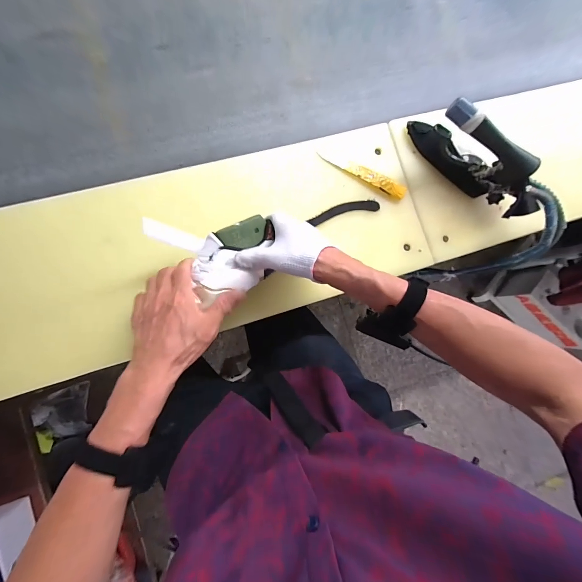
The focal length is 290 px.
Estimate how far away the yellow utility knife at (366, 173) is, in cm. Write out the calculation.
Edges: (319, 152), (403, 197)
True span across the view ~ 16.4 cm
Span in the image = sqrt((403 - 319)**2 + (197 - 152)**2) = 95 px
Depth = focal length * true span / span in the image = 290 * 16.4 / 95 = 50.1 cm
